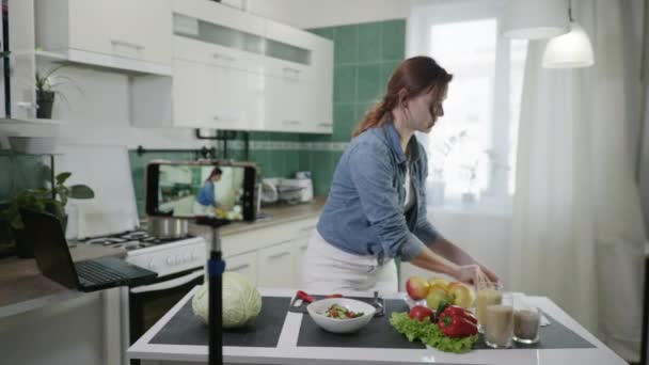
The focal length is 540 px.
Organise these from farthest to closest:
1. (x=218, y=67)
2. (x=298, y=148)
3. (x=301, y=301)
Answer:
(x=298, y=148) → (x=218, y=67) → (x=301, y=301)

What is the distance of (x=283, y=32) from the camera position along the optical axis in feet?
11.4

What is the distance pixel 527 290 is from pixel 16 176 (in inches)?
111

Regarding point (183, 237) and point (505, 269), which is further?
point (505, 269)

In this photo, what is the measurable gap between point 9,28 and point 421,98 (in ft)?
5.01

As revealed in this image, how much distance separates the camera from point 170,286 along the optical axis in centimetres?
233

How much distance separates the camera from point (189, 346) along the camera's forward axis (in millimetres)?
1259

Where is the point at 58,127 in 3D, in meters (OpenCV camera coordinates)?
(-1.21, -0.25, 2.46)

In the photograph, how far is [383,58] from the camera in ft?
12.8

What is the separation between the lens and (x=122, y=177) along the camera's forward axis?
2.72 meters

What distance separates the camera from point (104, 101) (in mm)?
2674

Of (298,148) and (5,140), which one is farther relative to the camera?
(298,148)

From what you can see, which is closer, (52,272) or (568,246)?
(52,272)

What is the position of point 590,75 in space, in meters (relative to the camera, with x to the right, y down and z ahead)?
(1.52, -0.61, 3.08)

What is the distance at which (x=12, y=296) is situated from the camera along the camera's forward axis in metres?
1.60

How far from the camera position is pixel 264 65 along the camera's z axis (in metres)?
3.31

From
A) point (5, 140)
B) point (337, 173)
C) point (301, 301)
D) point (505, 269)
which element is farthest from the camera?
point (505, 269)

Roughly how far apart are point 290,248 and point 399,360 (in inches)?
83.2

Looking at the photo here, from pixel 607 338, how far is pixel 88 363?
2.82 metres

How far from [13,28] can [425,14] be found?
8.24 feet

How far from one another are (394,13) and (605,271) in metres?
2.18

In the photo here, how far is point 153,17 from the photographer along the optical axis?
8.18 ft

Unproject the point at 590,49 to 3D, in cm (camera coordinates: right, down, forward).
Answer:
(119, -59, 240)
